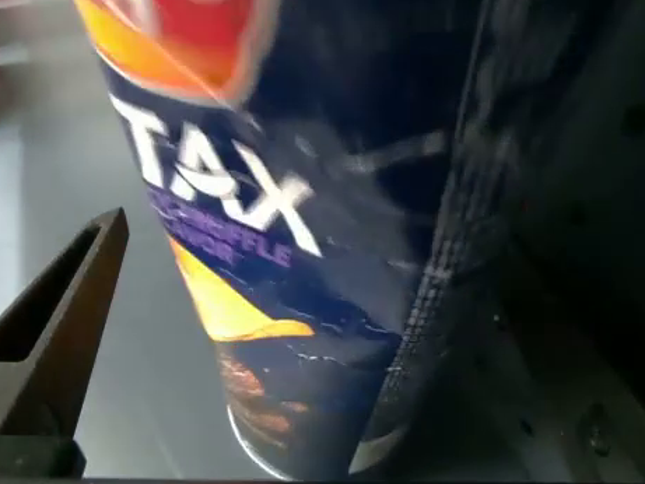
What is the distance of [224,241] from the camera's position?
0.075 metres

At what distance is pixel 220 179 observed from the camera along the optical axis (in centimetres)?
6.5

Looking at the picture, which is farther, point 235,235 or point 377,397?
point 377,397

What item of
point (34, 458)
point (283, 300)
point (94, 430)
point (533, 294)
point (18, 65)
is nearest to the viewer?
point (34, 458)

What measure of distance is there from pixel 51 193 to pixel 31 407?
0.246 metres

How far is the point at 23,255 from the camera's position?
24.2 cm

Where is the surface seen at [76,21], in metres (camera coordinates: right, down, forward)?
(-0.225, -0.202, 0.399)

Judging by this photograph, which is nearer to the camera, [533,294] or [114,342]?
[533,294]

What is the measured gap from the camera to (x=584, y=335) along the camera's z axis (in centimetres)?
8.7

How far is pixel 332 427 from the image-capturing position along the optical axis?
4.51 inches

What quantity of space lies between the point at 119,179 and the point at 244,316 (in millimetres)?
232

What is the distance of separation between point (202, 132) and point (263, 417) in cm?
8.8

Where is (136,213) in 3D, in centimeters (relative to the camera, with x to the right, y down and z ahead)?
(-10.9, -1.7, 26.3)

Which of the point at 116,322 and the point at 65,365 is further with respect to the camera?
the point at 116,322

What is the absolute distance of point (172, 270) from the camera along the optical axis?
238mm

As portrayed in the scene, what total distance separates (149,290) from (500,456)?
0.565ft

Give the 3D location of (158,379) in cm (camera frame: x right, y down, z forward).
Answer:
(-7.3, 6.2, 20.1)

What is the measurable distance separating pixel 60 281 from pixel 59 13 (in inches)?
16.97

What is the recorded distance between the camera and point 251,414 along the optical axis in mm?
128

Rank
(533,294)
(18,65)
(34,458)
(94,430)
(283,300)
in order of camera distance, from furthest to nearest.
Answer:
(18,65)
(94,430)
(533,294)
(283,300)
(34,458)

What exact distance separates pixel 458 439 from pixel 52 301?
0.164 meters

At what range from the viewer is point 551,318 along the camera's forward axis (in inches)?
3.77

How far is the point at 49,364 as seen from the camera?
0.249 ft
